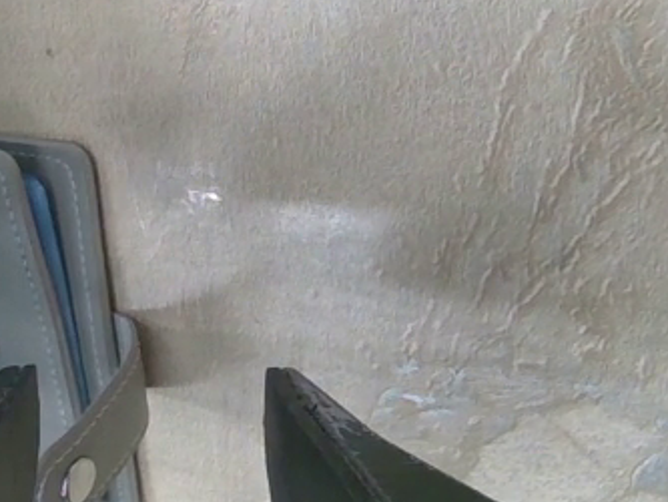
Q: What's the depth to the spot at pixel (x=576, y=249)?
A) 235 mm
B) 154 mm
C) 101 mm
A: B
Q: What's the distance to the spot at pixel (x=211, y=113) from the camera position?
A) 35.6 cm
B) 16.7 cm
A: B
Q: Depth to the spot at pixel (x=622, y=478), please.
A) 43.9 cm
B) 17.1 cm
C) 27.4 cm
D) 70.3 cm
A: B
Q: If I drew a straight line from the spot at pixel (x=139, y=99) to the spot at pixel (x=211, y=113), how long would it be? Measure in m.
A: 0.016 m
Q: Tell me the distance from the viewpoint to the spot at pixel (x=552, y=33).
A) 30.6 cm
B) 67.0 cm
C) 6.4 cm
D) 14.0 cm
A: D
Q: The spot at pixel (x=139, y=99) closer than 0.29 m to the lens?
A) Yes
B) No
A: A
